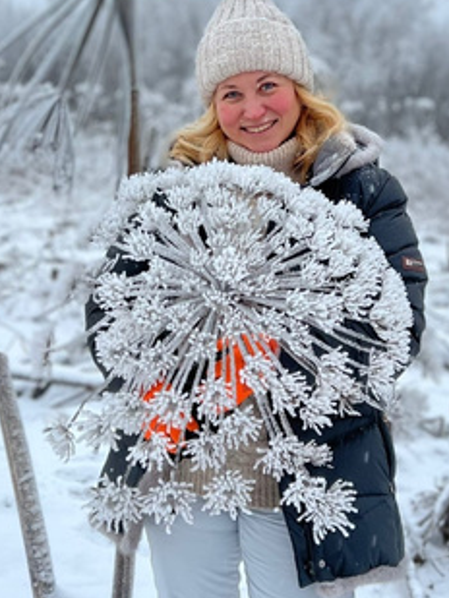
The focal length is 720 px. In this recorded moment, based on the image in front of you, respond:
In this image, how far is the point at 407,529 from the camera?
3.39 m

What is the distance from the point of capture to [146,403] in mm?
1313

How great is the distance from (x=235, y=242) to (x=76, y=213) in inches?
415

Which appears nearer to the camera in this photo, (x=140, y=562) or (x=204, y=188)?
(x=204, y=188)

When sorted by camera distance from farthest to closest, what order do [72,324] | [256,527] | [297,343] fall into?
[72,324] > [256,527] > [297,343]

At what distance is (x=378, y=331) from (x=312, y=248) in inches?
7.8

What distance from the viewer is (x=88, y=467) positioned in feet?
11.7

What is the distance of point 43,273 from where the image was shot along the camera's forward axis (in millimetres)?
7816

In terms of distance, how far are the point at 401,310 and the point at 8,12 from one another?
26719 mm

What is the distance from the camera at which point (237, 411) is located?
1.26 metres

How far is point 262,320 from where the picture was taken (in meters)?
1.25

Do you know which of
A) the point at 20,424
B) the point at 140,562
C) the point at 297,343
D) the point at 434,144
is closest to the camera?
the point at 297,343

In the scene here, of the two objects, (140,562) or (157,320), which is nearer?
(157,320)

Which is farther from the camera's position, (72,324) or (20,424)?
(72,324)

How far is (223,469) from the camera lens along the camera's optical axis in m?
1.50

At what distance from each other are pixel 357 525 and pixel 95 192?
11.6 meters

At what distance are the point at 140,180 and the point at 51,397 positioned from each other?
10.2ft

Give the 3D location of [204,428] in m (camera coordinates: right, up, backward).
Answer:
(-0.03, -0.22, -1.28)

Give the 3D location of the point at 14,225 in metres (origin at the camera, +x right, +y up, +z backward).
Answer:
(-3.02, 1.08, -10.37)

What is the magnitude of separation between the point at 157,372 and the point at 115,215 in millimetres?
346

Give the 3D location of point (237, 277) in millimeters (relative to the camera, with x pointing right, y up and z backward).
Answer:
(21, 39, -1227)

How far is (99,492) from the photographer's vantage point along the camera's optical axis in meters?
1.46

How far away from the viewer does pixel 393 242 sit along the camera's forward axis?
1511 millimetres
